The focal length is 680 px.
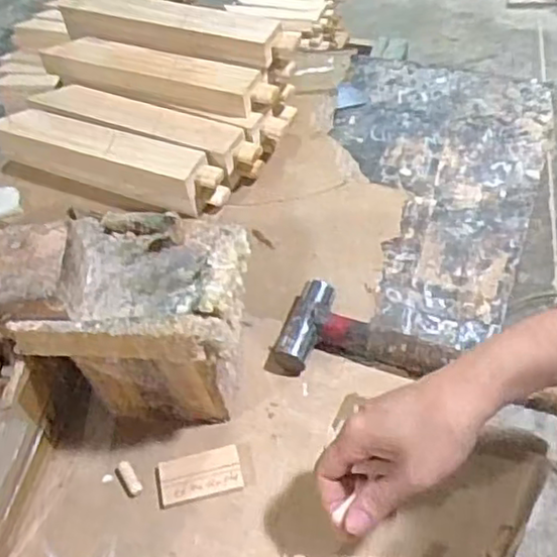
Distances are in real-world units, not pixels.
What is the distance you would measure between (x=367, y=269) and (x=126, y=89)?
0.35 metres

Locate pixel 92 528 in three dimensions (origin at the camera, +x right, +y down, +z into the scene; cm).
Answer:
(-14.5, 19.4, 52.8)

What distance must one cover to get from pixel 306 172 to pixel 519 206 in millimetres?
231

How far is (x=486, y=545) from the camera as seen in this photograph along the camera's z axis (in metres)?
0.49

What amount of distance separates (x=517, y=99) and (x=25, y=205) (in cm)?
58.3

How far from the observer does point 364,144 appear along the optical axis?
77.3 cm

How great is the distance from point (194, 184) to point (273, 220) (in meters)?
0.09

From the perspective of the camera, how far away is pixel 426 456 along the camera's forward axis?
399 mm

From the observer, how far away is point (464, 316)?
0.62 metres

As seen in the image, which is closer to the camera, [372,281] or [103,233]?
[103,233]

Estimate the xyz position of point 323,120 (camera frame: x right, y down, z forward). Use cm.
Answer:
(5.4, -19.1, 81.7)

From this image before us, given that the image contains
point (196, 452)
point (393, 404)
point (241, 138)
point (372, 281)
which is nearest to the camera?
point (393, 404)

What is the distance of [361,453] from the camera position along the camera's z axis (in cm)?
42.5

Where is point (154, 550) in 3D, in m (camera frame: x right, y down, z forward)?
(-0.093, 0.205, 0.511)

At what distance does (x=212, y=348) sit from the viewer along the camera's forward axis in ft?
1.55

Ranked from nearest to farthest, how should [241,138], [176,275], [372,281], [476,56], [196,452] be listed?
[176,275] < [196,452] < [372,281] < [241,138] < [476,56]

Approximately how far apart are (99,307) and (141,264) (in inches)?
1.84

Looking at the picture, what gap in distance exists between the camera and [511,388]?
38.2 cm

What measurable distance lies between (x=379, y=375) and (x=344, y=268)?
0.402 feet

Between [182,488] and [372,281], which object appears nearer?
[182,488]

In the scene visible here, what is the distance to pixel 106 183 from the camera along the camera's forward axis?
0.76 metres

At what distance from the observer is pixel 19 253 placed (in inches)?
18.52

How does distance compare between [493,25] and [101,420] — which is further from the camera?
[493,25]
